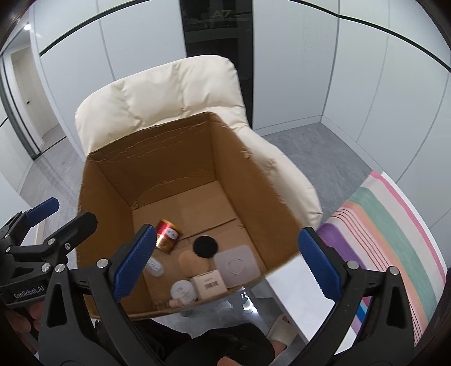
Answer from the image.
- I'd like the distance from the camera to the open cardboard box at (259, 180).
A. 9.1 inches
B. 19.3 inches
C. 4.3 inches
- A. 9.1 inches
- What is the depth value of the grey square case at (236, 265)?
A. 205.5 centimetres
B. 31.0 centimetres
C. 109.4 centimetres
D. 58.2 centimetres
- B. 31.0 centimetres
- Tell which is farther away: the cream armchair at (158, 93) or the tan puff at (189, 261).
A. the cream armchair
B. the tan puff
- A. the cream armchair
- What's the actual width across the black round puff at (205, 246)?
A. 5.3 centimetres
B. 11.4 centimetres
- A. 5.3 centimetres
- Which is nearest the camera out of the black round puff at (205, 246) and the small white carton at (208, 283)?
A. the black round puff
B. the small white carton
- B. the small white carton
